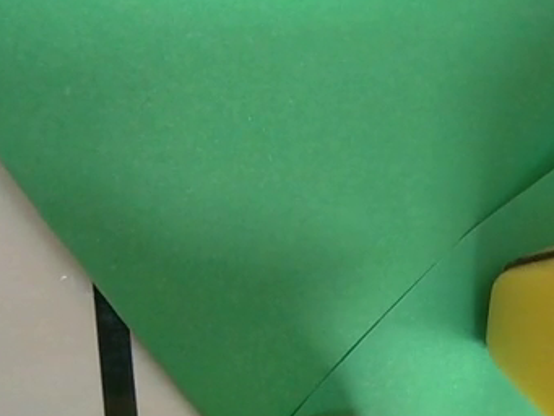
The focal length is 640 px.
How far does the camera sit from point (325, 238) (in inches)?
3.75

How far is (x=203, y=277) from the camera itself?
8.8 cm

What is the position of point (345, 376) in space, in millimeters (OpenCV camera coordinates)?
(10, 25, 95)

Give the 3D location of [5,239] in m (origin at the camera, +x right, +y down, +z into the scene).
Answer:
(-0.031, 0.004, 0.079)

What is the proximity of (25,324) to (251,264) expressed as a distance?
0.095 ft

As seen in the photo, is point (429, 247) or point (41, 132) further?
point (429, 247)

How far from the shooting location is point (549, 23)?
116 mm

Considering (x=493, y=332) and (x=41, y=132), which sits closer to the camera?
(x=41, y=132)

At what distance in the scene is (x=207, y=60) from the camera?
90mm

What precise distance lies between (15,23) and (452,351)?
0.078 m

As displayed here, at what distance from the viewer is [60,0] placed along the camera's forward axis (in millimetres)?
83

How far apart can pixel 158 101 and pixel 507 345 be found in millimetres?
64

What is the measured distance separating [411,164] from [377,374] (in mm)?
33

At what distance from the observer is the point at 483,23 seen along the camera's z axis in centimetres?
11.0

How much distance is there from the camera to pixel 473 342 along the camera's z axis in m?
0.104

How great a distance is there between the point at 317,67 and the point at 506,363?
2.16 inches

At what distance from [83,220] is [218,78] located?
0.026m

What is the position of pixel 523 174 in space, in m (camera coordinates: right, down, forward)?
(0.044, -0.006, 0.111)

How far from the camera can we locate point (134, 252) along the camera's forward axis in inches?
3.33

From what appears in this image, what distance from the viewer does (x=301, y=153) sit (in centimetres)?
9.5

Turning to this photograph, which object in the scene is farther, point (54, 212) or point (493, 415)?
point (493, 415)
